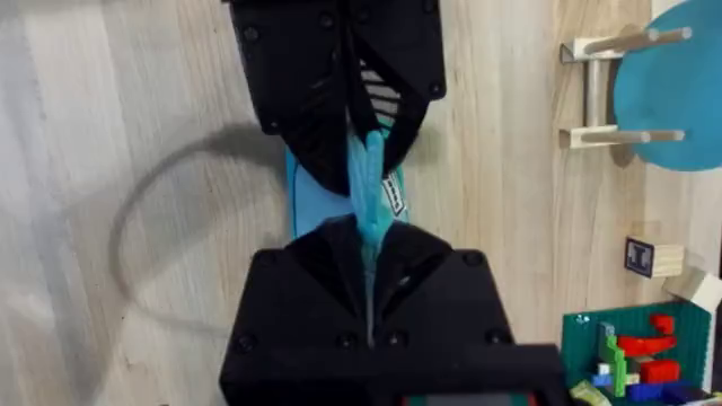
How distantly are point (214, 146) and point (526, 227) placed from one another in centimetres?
25.6

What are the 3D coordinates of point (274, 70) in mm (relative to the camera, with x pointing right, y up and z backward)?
(-38, 53, -174)

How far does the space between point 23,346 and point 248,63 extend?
0.897ft

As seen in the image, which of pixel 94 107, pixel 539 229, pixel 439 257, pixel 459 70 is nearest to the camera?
pixel 439 257

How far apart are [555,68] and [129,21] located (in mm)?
312

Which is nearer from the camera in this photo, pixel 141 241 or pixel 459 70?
pixel 141 241

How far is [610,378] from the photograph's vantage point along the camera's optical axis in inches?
14.07

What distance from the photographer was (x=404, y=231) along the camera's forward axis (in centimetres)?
19.1

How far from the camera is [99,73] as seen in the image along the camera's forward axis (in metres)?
0.269

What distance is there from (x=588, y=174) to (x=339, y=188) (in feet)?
0.797

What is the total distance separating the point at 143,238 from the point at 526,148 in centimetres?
29.9

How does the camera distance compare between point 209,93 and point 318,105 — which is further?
point 209,93

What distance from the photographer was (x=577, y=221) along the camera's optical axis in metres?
0.357

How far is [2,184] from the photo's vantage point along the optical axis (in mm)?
268

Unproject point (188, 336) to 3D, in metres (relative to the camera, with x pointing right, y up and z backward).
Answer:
(-0.132, -0.105, -0.308)

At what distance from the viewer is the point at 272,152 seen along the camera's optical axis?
11.74 inches

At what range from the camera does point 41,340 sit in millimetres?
288

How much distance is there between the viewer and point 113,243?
0.287 meters

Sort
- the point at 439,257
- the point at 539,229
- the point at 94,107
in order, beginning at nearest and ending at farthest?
1. the point at 439,257
2. the point at 94,107
3. the point at 539,229

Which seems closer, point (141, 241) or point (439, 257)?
point (439, 257)

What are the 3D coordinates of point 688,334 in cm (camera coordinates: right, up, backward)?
(31.2, -13.3, -39.8)

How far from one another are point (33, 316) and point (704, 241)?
1.835ft

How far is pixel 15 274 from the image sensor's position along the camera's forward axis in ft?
0.911
